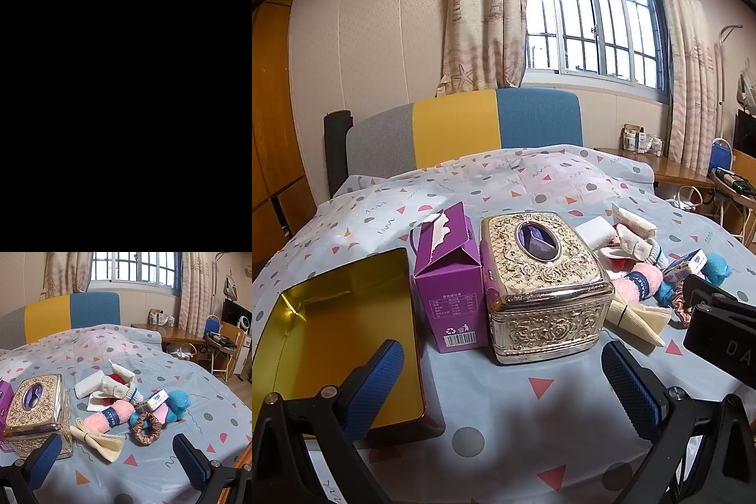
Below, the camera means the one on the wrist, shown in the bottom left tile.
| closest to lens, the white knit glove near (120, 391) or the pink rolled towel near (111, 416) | the pink rolled towel |
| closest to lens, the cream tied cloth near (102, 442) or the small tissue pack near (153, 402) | the cream tied cloth |
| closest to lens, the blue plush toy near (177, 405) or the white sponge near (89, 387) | the blue plush toy |
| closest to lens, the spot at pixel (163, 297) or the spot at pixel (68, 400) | the spot at pixel (68, 400) |
